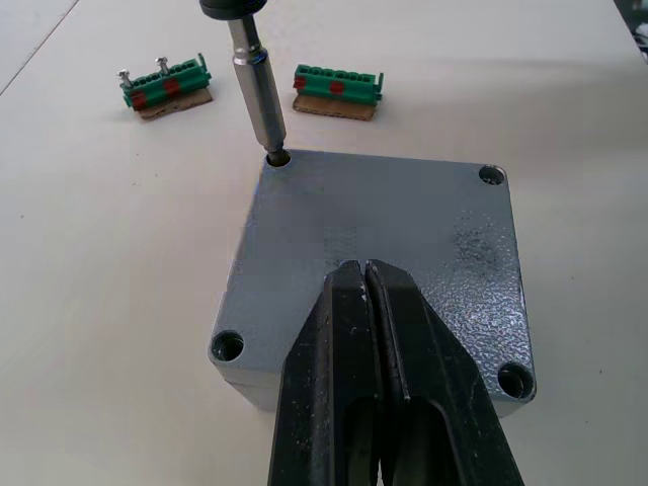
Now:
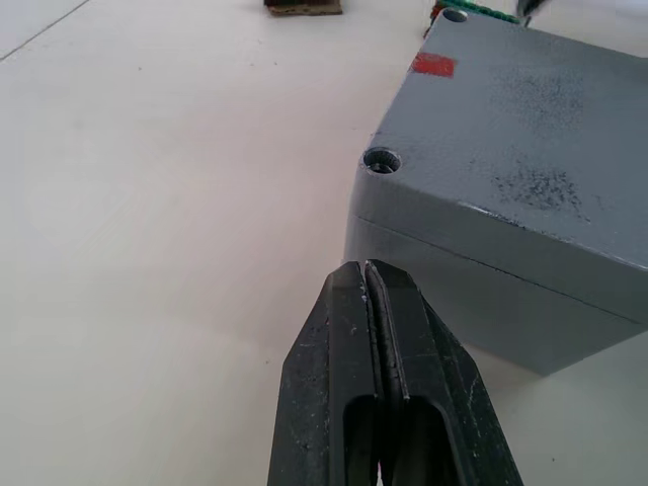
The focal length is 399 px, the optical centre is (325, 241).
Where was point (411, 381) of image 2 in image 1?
on the gripper
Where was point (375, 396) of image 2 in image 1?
on the gripper
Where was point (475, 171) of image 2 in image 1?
[309, 294]
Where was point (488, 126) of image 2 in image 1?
[320, 238]
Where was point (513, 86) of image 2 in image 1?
[342, 185]
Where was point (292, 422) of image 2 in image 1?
on the gripper
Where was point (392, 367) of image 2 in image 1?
on the gripper
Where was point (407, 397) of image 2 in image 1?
on the gripper
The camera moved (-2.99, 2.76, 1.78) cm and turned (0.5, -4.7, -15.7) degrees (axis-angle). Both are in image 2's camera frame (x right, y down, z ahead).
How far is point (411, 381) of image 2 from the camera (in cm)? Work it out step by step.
Same point in image 1: it moves with the camera, so can't triangulate
Depth by eye ~ 5.7 cm
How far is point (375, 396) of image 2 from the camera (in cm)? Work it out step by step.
Same point in image 1: it moves with the camera, so can't triangulate
Depth by eye ~ 5.6 cm
